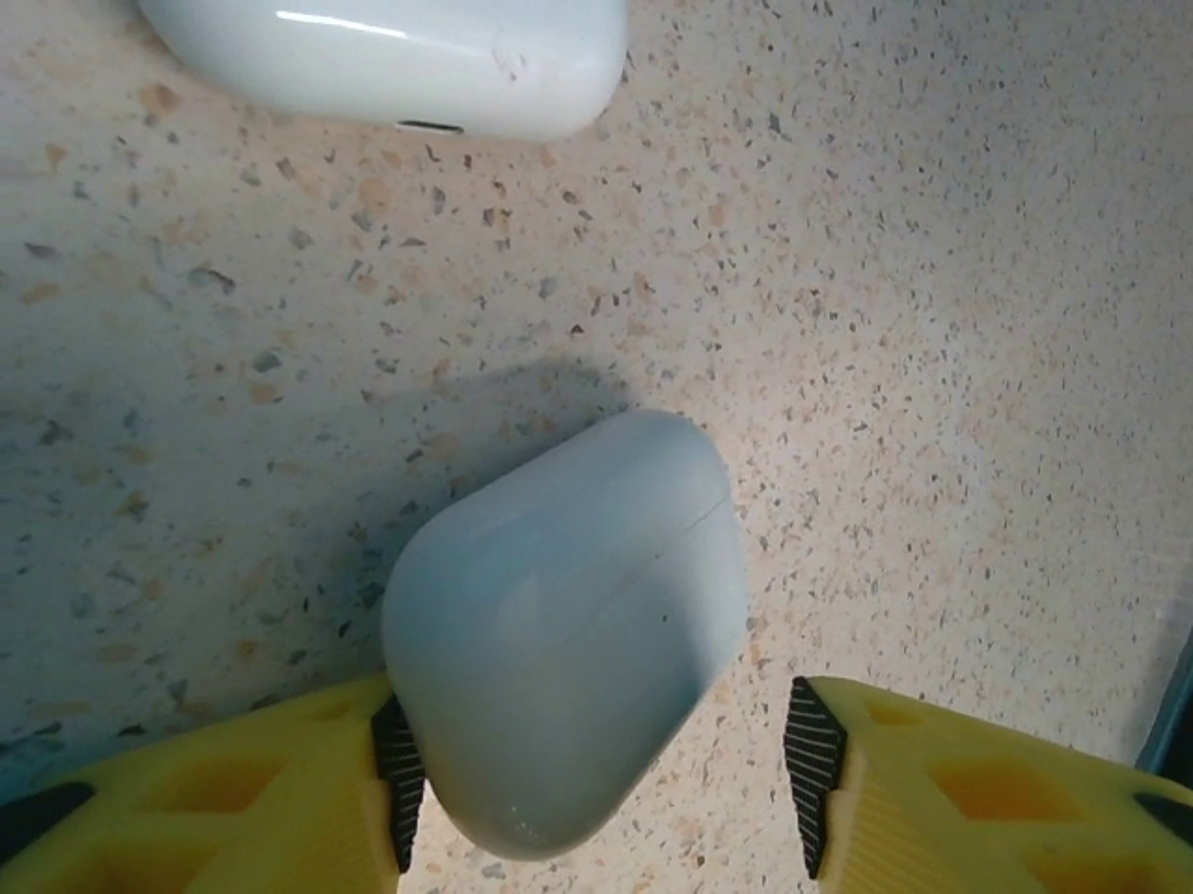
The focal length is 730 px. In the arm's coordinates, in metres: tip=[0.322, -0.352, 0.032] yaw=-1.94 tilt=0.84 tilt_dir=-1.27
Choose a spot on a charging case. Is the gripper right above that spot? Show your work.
Charging case: pixel (519, 69)
Spot straight below the gripper: (606, 712)
Offset right in the image ≈ -0.013 m
Offset up in the image ≈ 0.079 m
Image right, in the arm's axes = (cos(yaw), sin(yaw)) = (cos(-1.94), sin(-1.94)) = (-0.361, -0.933)
Image up, in the arm's axes = (-sin(yaw), cos(yaw)) = (0.933, -0.361)
Move = offset right × image right + offset up × image up = -0.013 × (-0.361, -0.933) + 0.079 × (0.933, -0.361) = (0.078, -0.016) m
New position = tip + move = (0.322, -0.352) + (0.078, -0.016) = (0.400, -0.368) m
Distance to move = √(0.078² + (-0.016)²) = 0.080 m
Lined up (within 0.02 m)? 0.080 ≥ 0.02, so no
